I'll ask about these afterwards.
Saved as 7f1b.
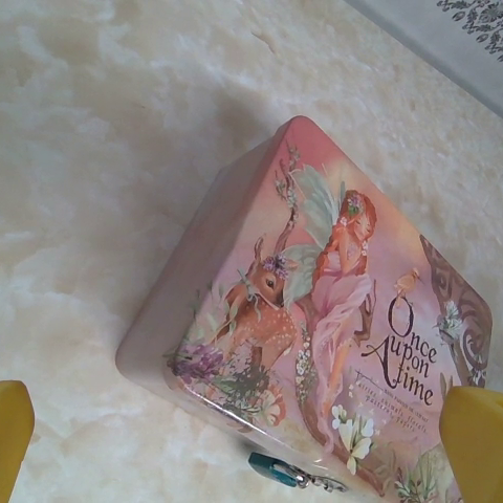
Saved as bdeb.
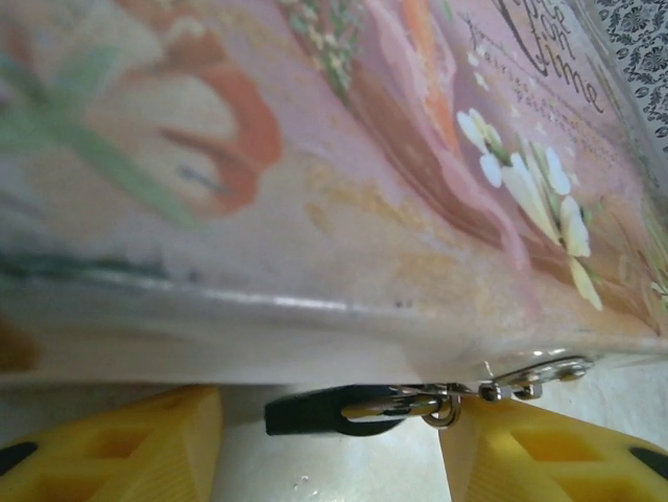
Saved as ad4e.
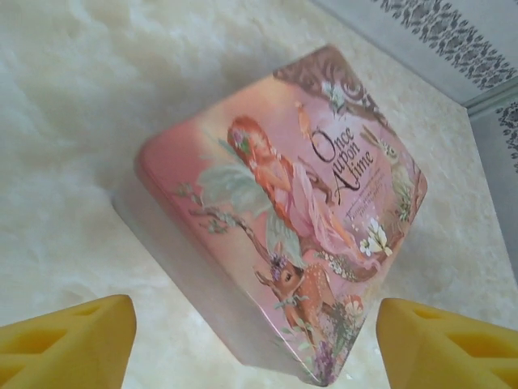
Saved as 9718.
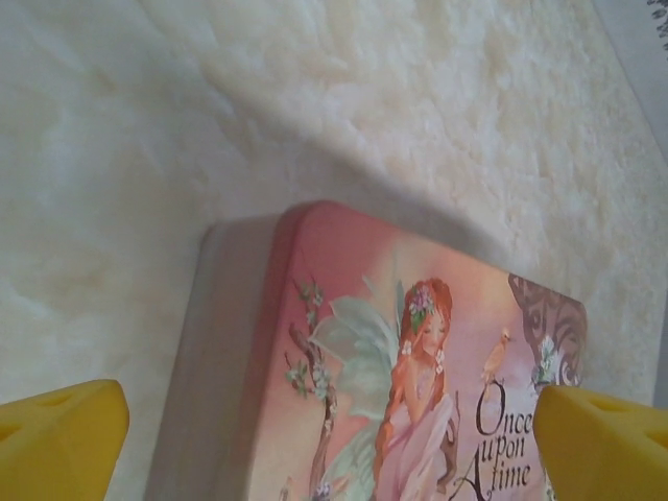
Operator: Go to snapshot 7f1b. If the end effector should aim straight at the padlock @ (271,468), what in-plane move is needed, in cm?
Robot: 2.2 right, then 15.6 down
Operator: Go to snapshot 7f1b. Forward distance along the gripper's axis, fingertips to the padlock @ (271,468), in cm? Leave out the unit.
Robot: 9.9
